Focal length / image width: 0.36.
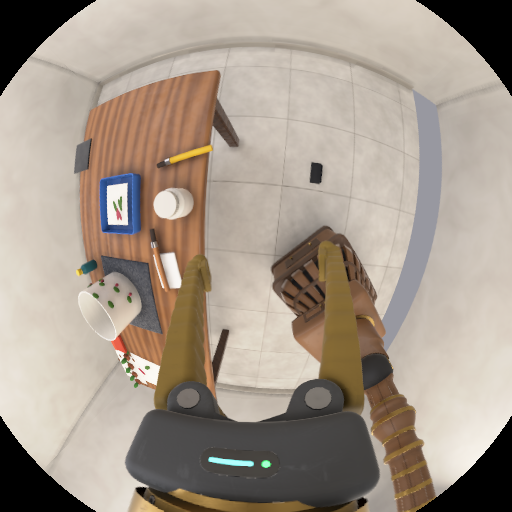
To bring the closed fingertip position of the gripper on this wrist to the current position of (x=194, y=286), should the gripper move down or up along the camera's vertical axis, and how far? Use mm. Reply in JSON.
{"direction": "down", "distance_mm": 19}

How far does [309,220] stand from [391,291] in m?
1.078

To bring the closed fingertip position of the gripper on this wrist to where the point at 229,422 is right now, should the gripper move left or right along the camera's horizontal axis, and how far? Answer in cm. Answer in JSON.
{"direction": "left", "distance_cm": 1.7}

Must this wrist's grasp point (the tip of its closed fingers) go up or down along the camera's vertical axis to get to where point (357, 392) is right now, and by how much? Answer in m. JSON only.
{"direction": "down", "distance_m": 0.041}

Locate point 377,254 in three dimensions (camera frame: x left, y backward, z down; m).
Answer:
(-0.992, -1.256, -0.012)

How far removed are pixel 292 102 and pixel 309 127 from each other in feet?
0.762

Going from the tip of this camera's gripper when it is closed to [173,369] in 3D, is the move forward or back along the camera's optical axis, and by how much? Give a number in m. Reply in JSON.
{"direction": "back", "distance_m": 0.168}

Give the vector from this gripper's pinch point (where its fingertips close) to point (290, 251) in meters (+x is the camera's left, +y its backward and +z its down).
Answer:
(-0.228, -1.001, -0.039)

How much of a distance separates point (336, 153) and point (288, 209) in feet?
1.799

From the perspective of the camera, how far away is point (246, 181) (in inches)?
45.60

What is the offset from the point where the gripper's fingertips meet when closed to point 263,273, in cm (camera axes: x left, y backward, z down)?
(-4.7, -113.0, 12.4)

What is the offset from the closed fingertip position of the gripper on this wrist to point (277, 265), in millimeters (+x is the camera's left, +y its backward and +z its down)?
(-137, -1001, 57)

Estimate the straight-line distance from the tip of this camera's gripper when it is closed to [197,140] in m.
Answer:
0.441

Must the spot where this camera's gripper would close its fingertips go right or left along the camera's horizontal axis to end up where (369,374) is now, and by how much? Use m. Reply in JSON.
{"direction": "right", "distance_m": 0.346}

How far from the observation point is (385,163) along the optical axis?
1.022 meters

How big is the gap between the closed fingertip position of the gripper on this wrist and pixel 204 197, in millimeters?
367

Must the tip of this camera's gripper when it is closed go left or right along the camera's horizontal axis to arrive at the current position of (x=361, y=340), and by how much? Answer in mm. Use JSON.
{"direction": "right", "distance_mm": 378}

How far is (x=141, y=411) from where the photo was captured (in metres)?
1.245

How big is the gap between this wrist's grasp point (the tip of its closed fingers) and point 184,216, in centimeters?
38.3

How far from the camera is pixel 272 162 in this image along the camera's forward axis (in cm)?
110.6
